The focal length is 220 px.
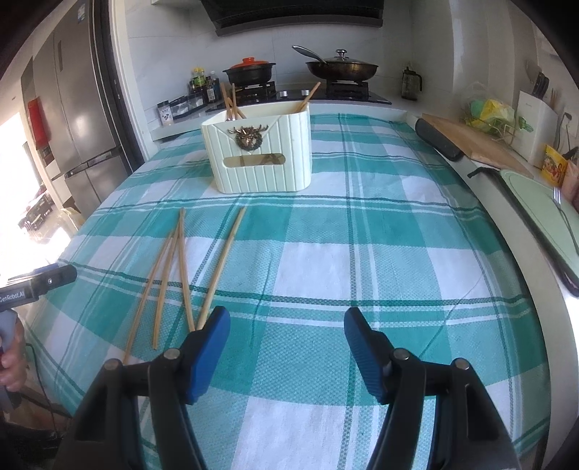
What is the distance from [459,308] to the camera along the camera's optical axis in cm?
17.3

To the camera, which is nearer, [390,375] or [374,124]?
[390,375]

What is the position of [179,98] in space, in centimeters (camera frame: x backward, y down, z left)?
(-77.2, -71.1, 50.0)

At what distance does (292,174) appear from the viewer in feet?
1.047

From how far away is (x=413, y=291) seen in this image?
0.646 feet

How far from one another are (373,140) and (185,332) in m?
0.564

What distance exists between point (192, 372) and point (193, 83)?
1.364 meters

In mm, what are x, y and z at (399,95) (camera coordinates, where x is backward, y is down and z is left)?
(-907, -870, -640)

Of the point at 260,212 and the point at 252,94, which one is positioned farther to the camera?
the point at 252,94

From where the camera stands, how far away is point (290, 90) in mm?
997

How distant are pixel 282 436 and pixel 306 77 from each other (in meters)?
1.406

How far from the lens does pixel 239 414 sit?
0.449 ft

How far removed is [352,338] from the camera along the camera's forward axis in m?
0.099

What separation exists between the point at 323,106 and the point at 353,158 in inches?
14.59

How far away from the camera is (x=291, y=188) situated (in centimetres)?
33.7

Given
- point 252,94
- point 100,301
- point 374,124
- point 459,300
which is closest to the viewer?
point 459,300

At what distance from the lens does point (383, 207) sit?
29.5 centimetres
